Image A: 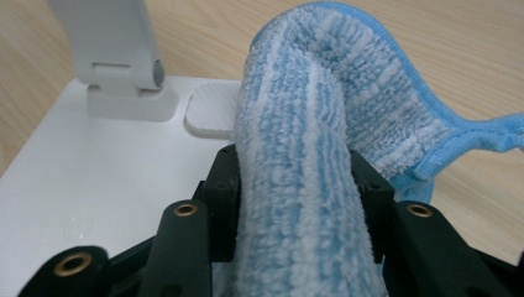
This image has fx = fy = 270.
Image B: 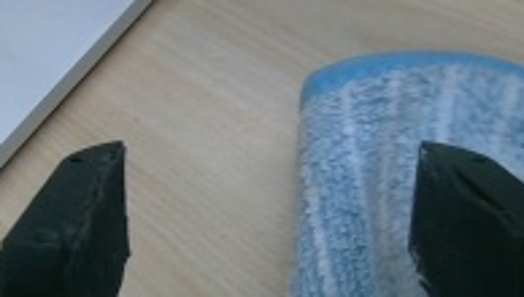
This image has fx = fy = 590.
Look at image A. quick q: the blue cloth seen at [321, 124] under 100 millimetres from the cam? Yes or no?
yes

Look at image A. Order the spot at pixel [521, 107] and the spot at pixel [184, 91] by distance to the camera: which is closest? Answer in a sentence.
I'd say the spot at pixel [184, 91].

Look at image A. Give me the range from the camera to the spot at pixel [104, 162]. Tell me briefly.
About 143 millimetres from the camera.

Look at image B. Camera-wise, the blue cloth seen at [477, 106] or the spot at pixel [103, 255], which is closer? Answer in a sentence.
That would be the spot at pixel [103, 255].

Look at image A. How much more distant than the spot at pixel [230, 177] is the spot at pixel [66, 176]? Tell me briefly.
by 64 millimetres

